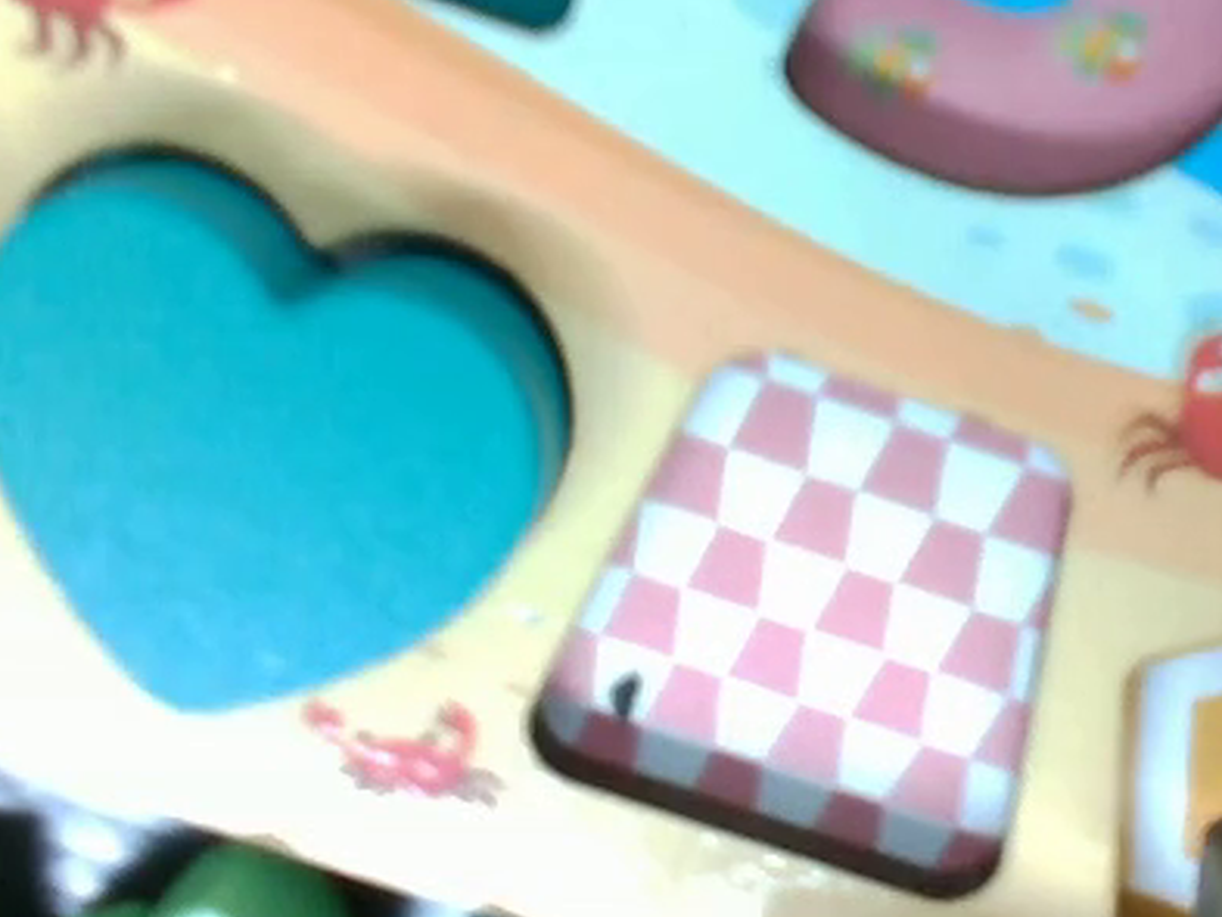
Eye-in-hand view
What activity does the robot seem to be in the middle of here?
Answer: Possibly handling pieces of a beach-themed shape puzzle
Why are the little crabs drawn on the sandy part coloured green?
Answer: They aren't green; the crabs are red or pinkish-red.
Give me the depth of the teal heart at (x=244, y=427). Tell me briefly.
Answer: Roughly 4.0 inches from the viewpoint.
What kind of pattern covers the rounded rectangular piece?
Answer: It has a pink and white checkered pattern.
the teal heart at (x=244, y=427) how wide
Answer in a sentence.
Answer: It's about 1.1 inches across.
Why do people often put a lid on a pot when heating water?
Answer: A lid traps heat and steam, so the water boils faster.
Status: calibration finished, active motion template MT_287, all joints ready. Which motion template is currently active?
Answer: The active motion template is MT_287.
